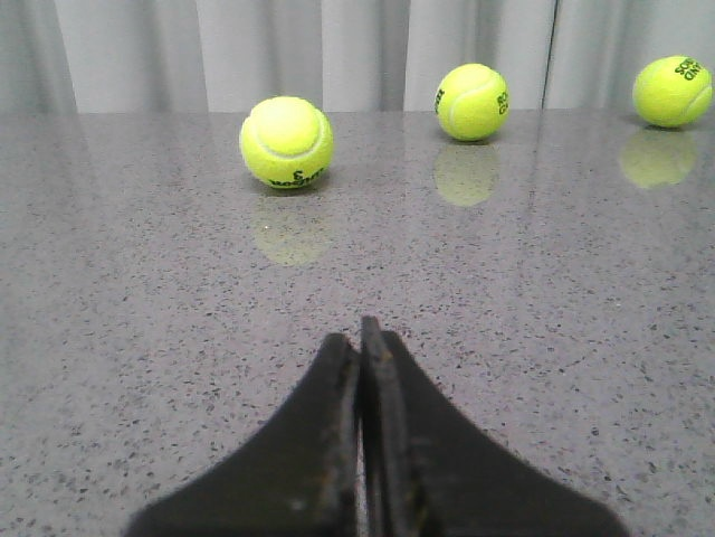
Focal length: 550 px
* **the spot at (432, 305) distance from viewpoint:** 26 centimeters
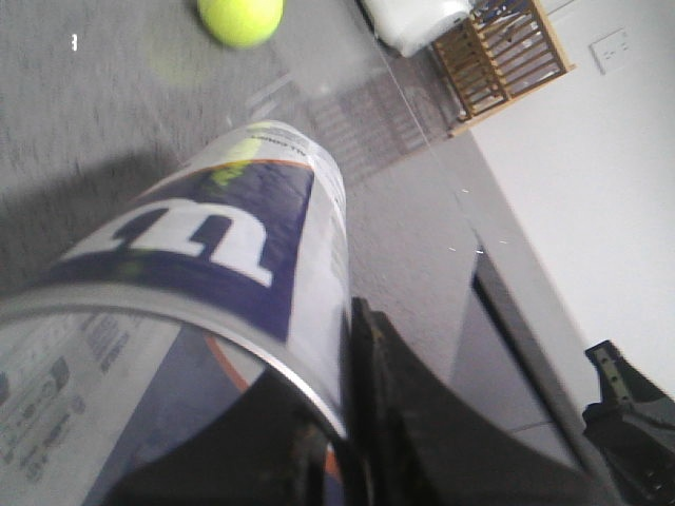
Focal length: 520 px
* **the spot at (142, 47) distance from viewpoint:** 32 centimeters
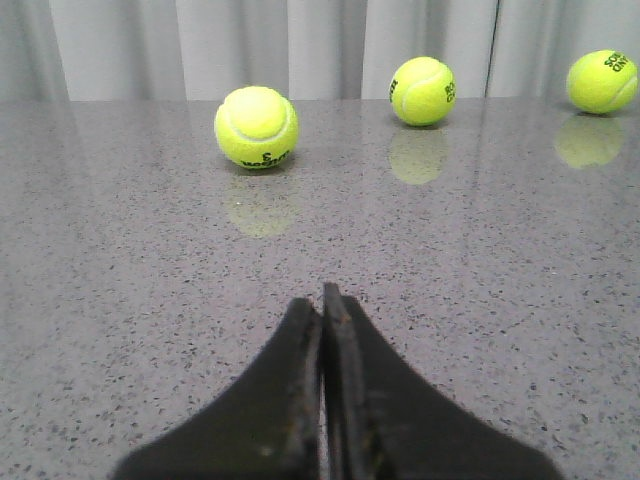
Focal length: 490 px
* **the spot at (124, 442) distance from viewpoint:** 17 centimeters
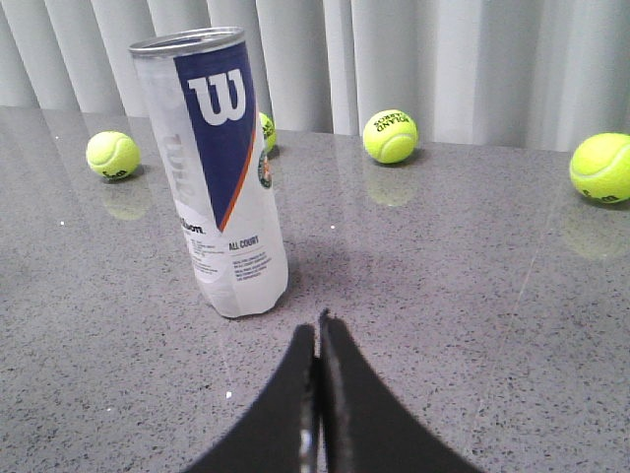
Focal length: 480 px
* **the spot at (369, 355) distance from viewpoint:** 34 centimeters
